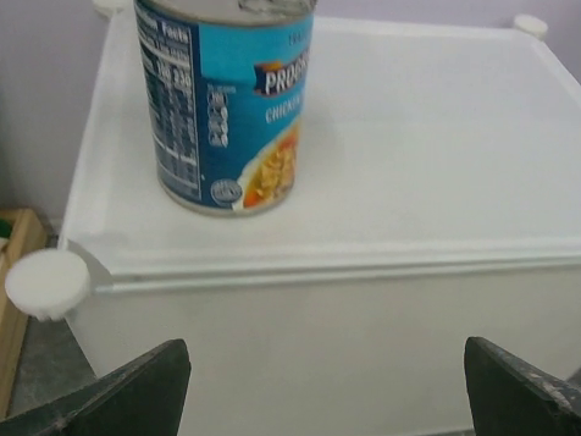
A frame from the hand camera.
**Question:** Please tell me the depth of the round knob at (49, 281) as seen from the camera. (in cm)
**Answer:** That's 22.4cm.

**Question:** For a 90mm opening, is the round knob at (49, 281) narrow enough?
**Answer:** Yes.

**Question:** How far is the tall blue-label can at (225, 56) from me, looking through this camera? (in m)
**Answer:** Somewhere near 0.209m.

